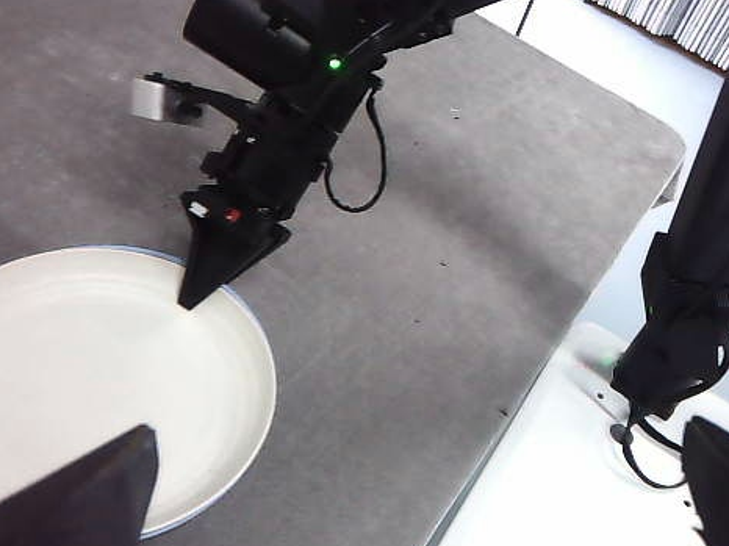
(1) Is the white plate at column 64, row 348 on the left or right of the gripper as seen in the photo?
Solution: Left, no doubt.
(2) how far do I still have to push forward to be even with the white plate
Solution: Estimated 31.2 centimeters.
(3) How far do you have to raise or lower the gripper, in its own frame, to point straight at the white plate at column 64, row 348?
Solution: It's 13.9 centimeters down.
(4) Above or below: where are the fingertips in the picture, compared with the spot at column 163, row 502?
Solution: The fingertips appear above the spot at column 163, row 502 in the picture.
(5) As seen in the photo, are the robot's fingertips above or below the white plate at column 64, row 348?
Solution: In the photo, the robot's fingertips are below the white plate at column 64, row 348.
